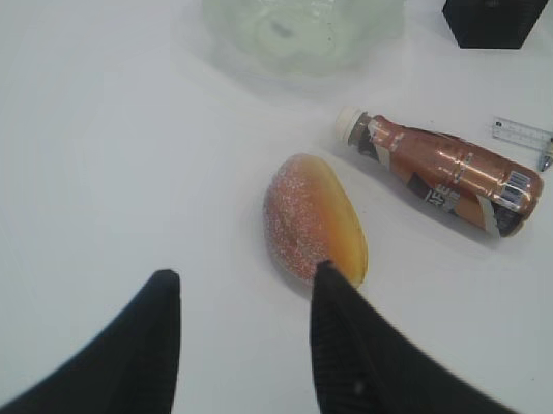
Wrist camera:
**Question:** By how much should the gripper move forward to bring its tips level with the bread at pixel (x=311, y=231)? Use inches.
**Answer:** 8.1 inches.

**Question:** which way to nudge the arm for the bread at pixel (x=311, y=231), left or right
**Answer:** Right.

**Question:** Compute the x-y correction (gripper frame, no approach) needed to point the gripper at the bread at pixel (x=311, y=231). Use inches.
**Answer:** 1.9 inches to the right and 3.5 inches down.

